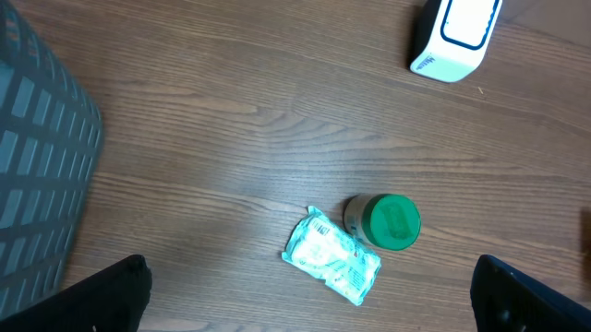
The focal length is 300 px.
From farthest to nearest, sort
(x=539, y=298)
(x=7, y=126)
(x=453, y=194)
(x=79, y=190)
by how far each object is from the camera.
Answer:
(x=453, y=194) > (x=79, y=190) > (x=7, y=126) > (x=539, y=298)

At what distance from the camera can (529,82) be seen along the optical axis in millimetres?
517

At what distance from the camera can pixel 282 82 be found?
0.423 meters

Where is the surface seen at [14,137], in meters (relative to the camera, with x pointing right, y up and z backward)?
(-0.179, 0.019, -0.188)

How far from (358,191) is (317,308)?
0.169 meters

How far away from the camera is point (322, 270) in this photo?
0.383 metres

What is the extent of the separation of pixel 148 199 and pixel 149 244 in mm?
55

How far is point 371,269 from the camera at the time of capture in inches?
15.31

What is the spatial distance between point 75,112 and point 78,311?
0.845 feet

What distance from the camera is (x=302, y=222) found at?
0.400 m

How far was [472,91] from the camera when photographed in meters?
0.490

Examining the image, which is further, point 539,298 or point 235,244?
point 235,244

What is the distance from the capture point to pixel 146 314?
0.358m

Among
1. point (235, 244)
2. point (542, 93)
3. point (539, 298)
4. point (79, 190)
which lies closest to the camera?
point (539, 298)

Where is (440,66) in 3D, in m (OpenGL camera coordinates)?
(0.212, 0.149, -0.442)

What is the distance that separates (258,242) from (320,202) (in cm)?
10.0

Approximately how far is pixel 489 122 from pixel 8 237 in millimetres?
603

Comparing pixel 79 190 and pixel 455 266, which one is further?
pixel 455 266

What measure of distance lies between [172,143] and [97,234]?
139 mm

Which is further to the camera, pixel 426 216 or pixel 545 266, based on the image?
pixel 545 266

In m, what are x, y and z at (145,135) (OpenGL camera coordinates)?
(-0.193, 0.041, -0.378)

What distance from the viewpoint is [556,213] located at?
1.643ft

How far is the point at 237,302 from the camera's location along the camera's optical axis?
0.381 m
